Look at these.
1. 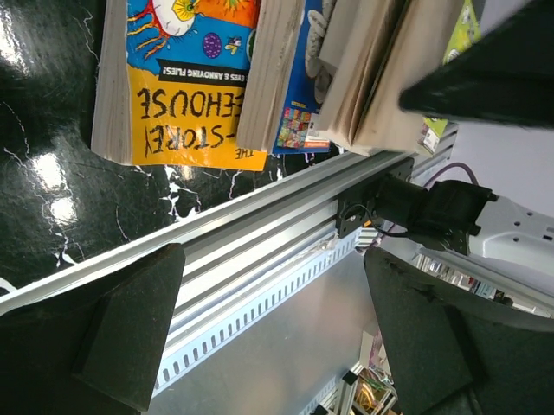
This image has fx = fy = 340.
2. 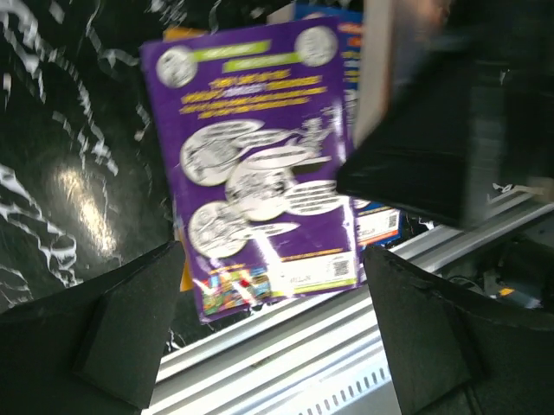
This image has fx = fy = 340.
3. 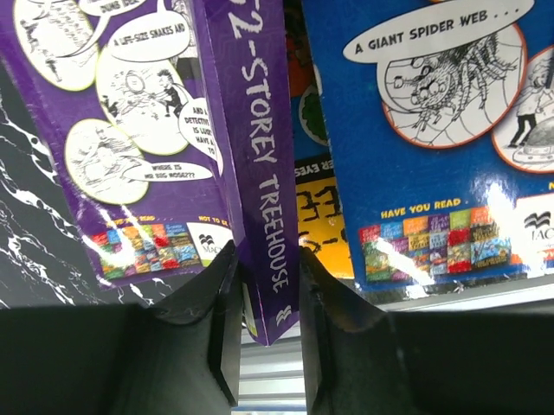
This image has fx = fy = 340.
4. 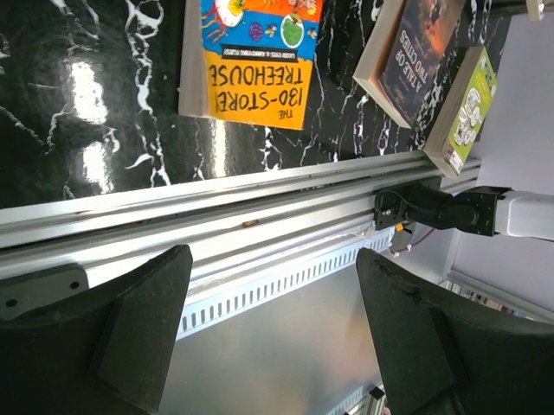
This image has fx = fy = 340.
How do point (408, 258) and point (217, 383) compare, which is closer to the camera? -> It looks like point (217, 383) is nearer.
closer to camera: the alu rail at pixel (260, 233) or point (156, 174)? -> Point (156, 174).
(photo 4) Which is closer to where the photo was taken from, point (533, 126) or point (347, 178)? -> Point (347, 178) is nearer the lens.
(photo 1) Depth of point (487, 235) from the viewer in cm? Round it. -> Close to 38 cm.
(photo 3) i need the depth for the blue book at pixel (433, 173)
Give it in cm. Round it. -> I'd say 11 cm.
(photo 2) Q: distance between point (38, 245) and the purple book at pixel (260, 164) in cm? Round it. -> Estimated: 19 cm.
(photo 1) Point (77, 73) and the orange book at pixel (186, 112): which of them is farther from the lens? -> The orange book at pixel (186, 112) sits farther back.
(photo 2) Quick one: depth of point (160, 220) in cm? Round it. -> Depth: 29 cm.
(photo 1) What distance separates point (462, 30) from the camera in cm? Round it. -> I'd estimate 46 cm.
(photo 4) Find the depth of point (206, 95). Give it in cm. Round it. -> Point (206, 95) sits about 26 cm away.
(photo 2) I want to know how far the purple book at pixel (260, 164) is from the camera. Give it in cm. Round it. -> Roughly 24 cm from the viewpoint.
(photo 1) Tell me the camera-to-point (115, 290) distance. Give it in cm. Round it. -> About 9 cm from the camera.
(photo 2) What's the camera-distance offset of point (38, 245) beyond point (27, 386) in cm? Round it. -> It's 20 cm farther away.
